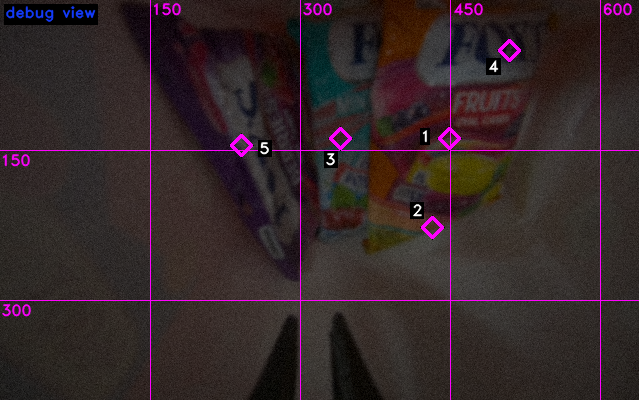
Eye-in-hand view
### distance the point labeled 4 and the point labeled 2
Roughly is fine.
0.10m

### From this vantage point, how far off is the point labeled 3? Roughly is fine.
0.13m

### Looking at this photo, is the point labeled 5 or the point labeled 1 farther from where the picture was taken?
The point labeled 1

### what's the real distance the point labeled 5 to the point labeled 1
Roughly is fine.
0.11m

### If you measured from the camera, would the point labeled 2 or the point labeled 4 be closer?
The point labeled 4

